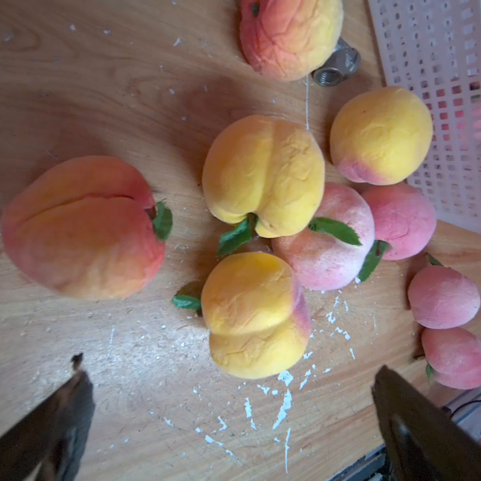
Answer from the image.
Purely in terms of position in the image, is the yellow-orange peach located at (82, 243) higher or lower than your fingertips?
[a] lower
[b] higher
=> [b] higher
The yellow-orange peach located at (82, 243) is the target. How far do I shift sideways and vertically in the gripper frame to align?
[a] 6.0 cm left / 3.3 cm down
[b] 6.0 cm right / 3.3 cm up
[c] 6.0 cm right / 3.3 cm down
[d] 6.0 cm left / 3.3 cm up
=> [d] 6.0 cm left / 3.3 cm up
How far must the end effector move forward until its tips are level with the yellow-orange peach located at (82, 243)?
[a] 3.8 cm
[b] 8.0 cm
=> [a] 3.8 cm
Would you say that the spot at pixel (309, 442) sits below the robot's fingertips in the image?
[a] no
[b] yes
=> [b] yes
